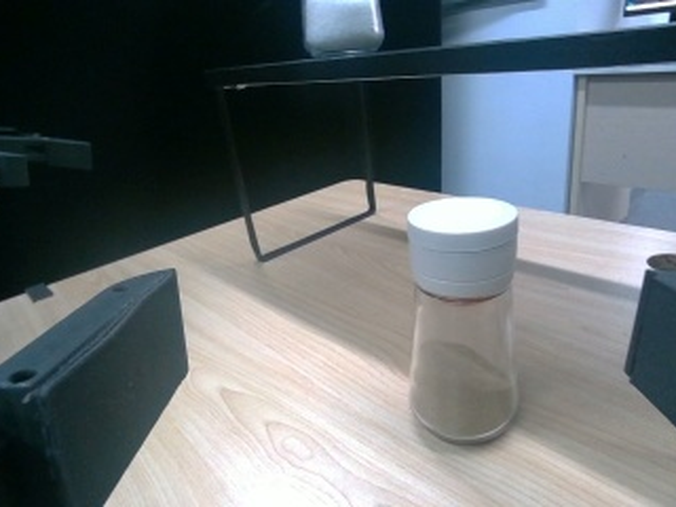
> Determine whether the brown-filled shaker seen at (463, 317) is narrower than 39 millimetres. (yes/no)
no
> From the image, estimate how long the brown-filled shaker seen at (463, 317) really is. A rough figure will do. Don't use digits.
one hundred sixty-seven millimetres
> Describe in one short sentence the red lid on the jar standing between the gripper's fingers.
The lid on that jar is white, not red.
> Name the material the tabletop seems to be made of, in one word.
Wood
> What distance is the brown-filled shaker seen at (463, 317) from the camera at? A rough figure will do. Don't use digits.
two hundred eighty-six millimetres
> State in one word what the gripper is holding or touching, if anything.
Nothing
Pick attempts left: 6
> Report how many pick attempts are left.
6 pick attempts
